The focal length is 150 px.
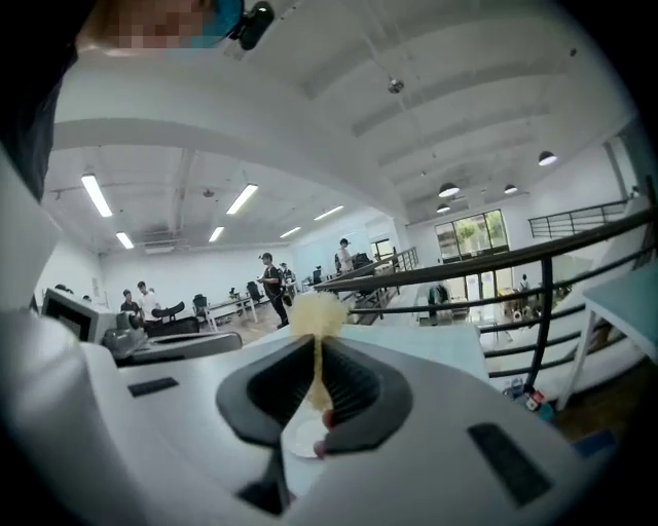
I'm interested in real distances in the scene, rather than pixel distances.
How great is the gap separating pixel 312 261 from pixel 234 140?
4.90 metres

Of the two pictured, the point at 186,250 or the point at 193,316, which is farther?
the point at 186,250

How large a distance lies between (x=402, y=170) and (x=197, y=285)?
7104mm

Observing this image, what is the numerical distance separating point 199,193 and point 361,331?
4.07 m

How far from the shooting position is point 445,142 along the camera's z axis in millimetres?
2642

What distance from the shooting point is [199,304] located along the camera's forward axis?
3.98 meters

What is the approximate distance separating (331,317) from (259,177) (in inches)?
153.73

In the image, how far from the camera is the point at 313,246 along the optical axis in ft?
18.84

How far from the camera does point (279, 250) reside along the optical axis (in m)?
5.78

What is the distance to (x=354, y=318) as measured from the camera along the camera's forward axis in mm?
1859

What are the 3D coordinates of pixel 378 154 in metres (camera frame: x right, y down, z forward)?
(1.414, -2.606, 3.204)

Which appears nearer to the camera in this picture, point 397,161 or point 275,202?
point 397,161

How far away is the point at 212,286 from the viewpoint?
4.40m

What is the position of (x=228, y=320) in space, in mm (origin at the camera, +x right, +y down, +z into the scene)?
(-3169, 2020, 4728)

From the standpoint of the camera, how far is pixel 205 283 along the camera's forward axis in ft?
14.01

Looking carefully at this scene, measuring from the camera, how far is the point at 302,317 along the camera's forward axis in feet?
0.40

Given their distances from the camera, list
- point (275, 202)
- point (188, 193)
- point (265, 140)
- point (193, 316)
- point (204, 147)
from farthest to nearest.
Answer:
1. point (275, 202)
2. point (188, 193)
3. point (193, 316)
4. point (265, 140)
5. point (204, 147)
